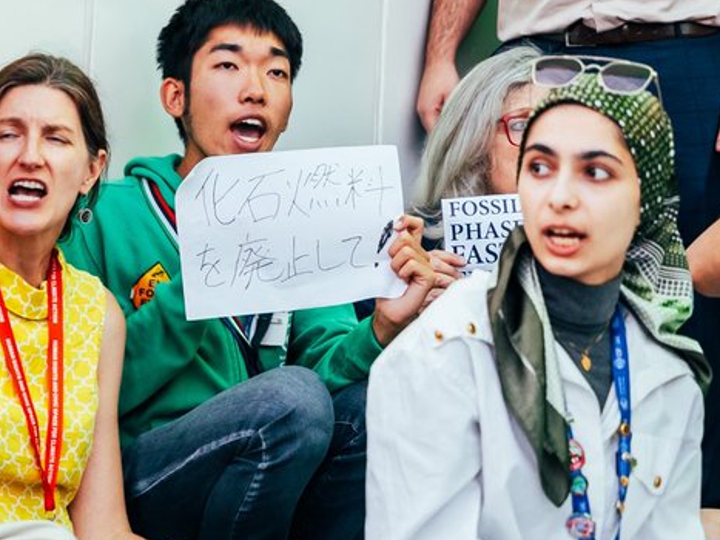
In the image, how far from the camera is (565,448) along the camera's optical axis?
114 inches

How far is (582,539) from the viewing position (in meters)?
2.96

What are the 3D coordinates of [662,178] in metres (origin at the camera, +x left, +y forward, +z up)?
(-0.45, 3.10, 0.14)

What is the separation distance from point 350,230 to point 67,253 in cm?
55

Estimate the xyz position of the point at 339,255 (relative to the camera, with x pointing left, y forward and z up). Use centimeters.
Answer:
(4, 395, 3)

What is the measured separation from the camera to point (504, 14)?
16.1 ft

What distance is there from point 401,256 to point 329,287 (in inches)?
6.1

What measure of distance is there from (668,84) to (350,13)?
87 centimetres

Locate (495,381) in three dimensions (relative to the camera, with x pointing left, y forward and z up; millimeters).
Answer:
(-193, 2942, -159)

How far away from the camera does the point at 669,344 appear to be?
10.2ft

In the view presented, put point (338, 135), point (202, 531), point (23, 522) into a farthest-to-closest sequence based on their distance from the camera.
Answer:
point (338, 135), point (202, 531), point (23, 522)

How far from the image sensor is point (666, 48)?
471cm

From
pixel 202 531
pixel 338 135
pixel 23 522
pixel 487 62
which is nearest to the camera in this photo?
pixel 23 522

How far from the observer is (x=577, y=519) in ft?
9.70

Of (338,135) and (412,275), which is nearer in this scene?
(412,275)

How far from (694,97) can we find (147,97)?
4.08 ft

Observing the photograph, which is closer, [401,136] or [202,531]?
[202,531]

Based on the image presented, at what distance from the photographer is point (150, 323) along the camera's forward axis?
387cm

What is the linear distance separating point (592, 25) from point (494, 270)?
5.62ft

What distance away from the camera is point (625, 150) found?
119 inches

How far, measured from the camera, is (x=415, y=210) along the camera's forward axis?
4.16m

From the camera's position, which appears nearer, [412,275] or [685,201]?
[412,275]

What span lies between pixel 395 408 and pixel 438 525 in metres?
0.18
